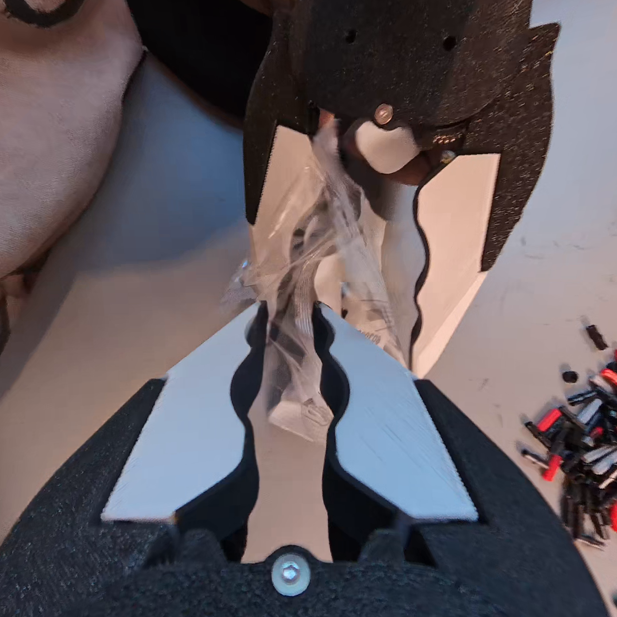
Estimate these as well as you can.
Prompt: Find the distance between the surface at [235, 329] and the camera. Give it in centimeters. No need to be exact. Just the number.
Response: 11

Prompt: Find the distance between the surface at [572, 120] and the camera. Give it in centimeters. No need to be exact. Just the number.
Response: 26

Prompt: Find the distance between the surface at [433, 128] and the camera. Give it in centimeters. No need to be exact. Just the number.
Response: 13

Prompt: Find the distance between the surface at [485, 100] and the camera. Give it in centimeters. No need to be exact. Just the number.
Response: 12

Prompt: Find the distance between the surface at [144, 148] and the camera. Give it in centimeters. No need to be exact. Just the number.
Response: 22

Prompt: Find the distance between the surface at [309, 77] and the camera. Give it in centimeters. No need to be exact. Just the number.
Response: 13

